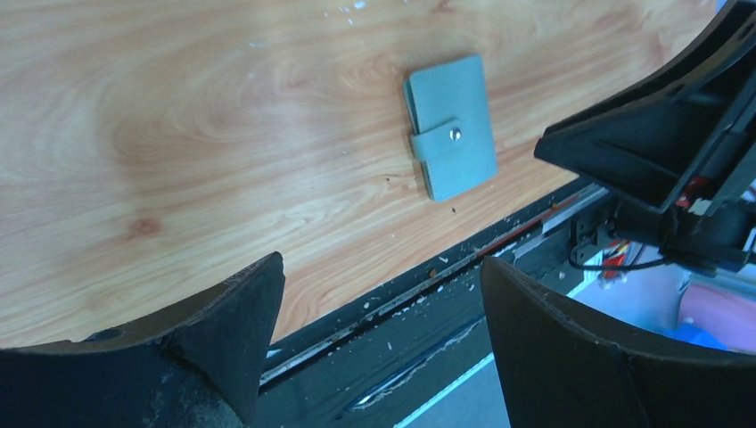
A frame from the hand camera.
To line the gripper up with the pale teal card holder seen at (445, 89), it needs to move 4.7 cm to the right.
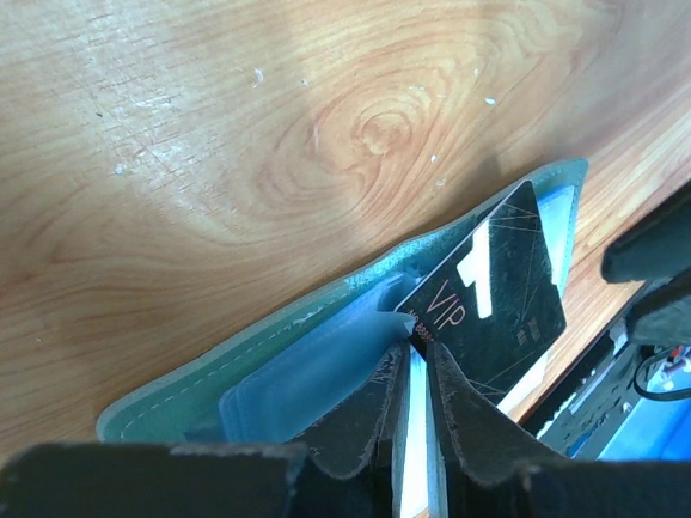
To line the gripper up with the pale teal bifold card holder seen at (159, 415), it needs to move 4.9 cm to the left.
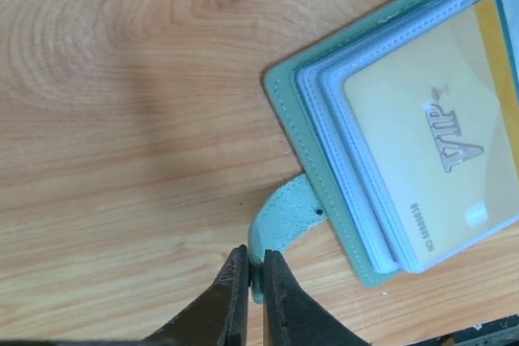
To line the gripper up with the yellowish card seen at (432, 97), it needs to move 5.9 cm to the right.
